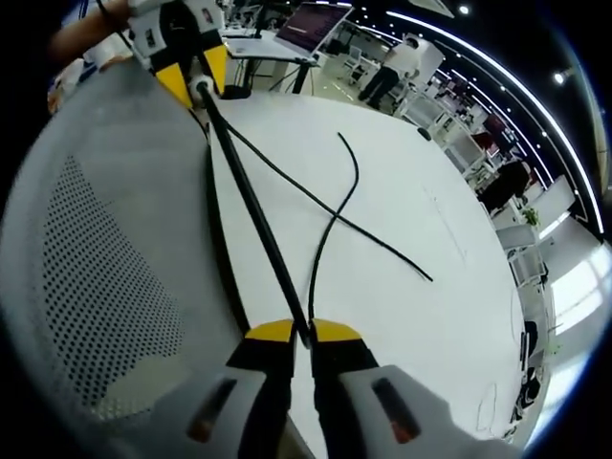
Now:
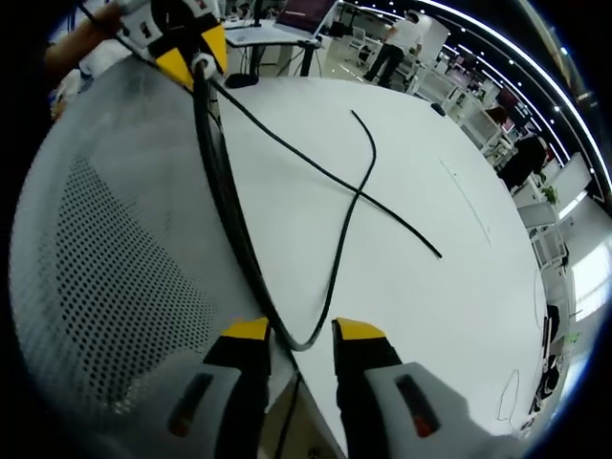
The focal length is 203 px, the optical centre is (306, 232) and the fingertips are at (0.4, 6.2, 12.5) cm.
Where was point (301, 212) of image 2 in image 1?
[278, 231]
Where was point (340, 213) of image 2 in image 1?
[317, 234]
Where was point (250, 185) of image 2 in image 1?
[230, 200]
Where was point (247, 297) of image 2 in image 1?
[223, 309]
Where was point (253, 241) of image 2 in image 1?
[230, 256]
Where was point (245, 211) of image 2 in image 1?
[224, 226]
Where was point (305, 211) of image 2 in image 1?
[282, 230]
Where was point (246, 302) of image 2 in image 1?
[222, 313]
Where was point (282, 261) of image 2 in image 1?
[257, 277]
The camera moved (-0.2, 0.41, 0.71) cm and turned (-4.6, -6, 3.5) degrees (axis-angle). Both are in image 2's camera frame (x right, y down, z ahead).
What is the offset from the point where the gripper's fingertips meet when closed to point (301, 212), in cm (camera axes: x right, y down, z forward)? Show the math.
In image 1: (278, 231)
Lens distortion: small
Corrected for the turn = (278, 231) rotated by (4.6, 6, -3.5) degrees = (299, 216)
Parallax in y = 216 - 212 = 4 px, too small to triangulate
Depth: about 29.8 cm
Right of the camera = (x - centre x) * depth / focal length = (301 - 306) * 29.8 / 203 = -0.7 cm
Down from the camera = (y - centre y) * depth / focal length = (212 - 232) * 29.8 / 203 = -2.9 cm
Offset = (right, down, depth) - fingertips = (-0.7, -2.9, 29.8) - (0.4, 6.2, 12.5) = (-1.1, -9.1, 17.3) cm
Would the fingertips close on that exact spot? no
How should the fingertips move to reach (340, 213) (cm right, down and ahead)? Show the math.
In image 1: (317, 234)
Lens distortion: small
Corrected for the turn = (317, 234) rotated by (4.6, 6, -3.5) degrees = (338, 216)
Parallax in y = 216 - 213 = 3 px, too small to triangulate
Depth: about 31.3 cm
Right of the camera: about 5.4 cm
Down from the camera: about -2.9 cm
Offset = (right, down, depth) - fingertips = (5.4, -2.9, 31.3) - (0.4, 6.2, 12.5) = (5.0, -9.1, 18.8) cm
Would the fingertips close on that exact spot? no
